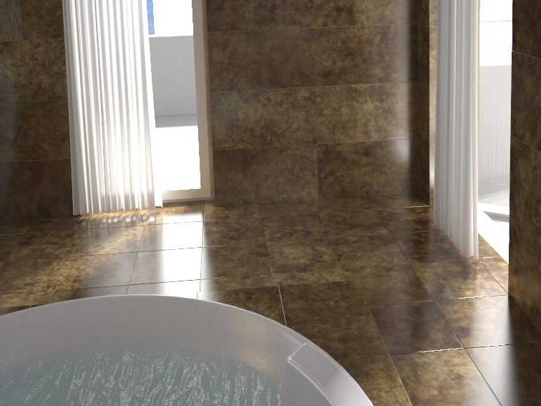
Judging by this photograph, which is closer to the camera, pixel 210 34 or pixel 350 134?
pixel 210 34

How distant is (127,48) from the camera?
3.49 meters

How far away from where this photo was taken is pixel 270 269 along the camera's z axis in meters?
3.16

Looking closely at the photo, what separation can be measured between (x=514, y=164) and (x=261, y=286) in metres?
1.24

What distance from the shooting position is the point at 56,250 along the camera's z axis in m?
3.43

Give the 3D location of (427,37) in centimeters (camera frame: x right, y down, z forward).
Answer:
(91, -93, 346)

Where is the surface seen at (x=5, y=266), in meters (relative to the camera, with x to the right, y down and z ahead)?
(-1.33, 0.30, 3.29)

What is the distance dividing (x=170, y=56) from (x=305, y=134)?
9.08 ft

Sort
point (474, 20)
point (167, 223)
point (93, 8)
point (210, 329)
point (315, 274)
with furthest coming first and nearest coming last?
point (167, 223) > point (93, 8) > point (315, 274) > point (474, 20) > point (210, 329)

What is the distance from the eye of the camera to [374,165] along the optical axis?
390cm

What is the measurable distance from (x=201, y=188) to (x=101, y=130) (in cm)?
72

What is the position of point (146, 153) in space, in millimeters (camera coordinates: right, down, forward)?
(-729, -285, 3684)

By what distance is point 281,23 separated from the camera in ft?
11.6

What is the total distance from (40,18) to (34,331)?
1792mm

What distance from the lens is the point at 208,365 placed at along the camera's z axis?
2378mm

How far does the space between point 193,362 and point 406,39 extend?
2.23 metres

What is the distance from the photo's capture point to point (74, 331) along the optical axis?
2514 millimetres

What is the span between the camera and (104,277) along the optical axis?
3148mm

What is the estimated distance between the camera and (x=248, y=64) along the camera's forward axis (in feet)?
11.8

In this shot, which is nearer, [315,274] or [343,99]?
[315,274]

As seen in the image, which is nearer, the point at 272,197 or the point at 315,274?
the point at 315,274

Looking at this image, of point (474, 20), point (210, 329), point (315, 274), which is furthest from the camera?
point (315, 274)

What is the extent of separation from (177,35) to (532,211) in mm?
4309
